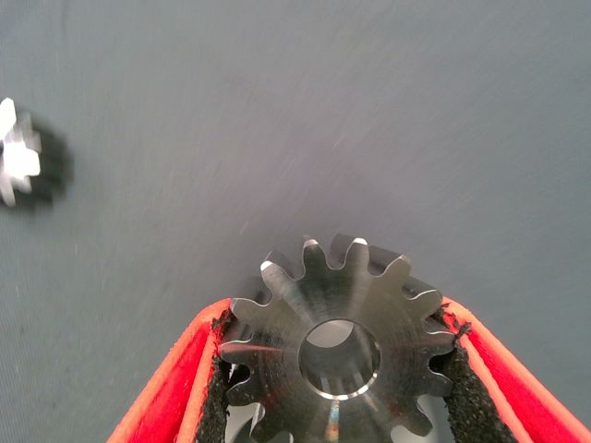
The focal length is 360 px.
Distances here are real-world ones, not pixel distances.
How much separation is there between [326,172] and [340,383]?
0.112 meters

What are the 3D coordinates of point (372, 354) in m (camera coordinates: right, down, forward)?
(0.015, 0.030, 0.076)

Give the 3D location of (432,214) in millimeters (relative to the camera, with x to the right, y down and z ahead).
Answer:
(65, -1, 175)

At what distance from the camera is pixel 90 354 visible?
16.0 cm

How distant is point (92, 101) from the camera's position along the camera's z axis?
167mm

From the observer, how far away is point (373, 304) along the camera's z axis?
7.2 centimetres

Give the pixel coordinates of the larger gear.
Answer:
(337,345)

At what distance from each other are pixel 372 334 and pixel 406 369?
0.010m

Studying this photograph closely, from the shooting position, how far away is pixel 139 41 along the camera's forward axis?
0.169m

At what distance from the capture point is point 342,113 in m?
0.175

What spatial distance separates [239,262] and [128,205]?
0.058 meters

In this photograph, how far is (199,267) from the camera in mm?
165

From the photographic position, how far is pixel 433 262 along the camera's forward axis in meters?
0.174

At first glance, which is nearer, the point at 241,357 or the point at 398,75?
the point at 241,357

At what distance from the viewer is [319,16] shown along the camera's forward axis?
17.6 cm

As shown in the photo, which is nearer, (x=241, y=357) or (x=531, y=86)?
(x=241, y=357)

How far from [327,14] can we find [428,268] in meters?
0.136
